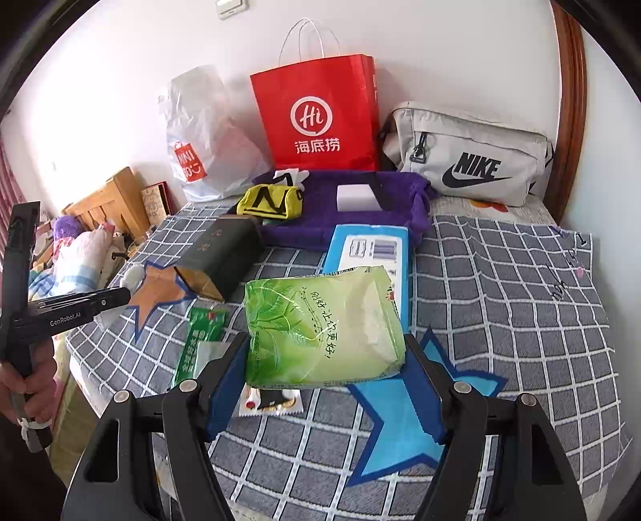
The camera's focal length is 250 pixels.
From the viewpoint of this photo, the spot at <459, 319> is 24.5 centimeters away.
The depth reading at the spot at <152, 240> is 47.1 centimeters.
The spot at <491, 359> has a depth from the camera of 19.3 centimeters.
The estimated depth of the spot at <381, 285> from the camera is 11.9 centimeters.
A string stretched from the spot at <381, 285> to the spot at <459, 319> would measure 18.2 centimeters.
